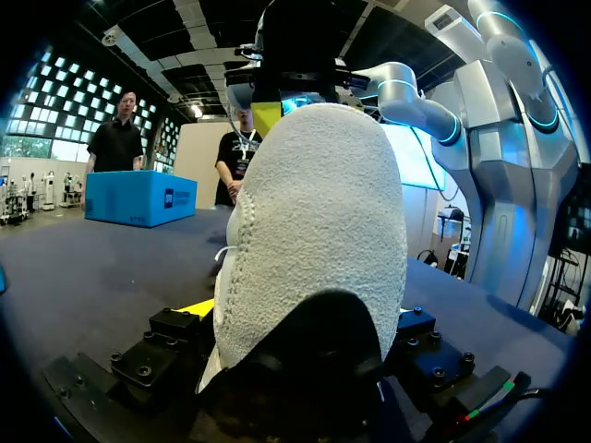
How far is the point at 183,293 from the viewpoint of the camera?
0.158 m

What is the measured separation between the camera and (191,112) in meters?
4.809

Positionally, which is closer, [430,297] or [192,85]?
[430,297]

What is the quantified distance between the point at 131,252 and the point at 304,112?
1.002 feet

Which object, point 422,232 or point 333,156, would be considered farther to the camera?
point 422,232

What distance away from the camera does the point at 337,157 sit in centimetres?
6.1

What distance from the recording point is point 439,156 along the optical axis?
53.4 cm

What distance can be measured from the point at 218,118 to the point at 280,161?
633.7 cm

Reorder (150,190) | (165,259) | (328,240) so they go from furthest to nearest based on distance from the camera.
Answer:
(150,190) → (165,259) → (328,240)

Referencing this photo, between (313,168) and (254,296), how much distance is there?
4.3 centimetres

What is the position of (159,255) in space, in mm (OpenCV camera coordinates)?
(-202, 44, 240)

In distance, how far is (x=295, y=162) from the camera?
0.062 m

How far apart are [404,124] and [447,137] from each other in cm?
17.6

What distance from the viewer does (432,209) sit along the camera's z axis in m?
2.370

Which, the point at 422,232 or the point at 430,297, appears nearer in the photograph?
the point at 430,297

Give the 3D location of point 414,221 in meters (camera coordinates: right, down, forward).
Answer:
(1.695, -0.057, 2.386)

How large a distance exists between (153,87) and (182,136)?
405.7 centimetres

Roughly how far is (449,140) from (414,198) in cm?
221.4

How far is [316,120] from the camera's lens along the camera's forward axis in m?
0.065

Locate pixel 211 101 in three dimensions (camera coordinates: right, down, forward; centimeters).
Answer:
(-256.6, -388.1, 481.8)

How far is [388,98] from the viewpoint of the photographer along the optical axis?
0.393 meters

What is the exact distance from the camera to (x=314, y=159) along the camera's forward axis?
0.062m

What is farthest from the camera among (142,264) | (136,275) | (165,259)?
(165,259)
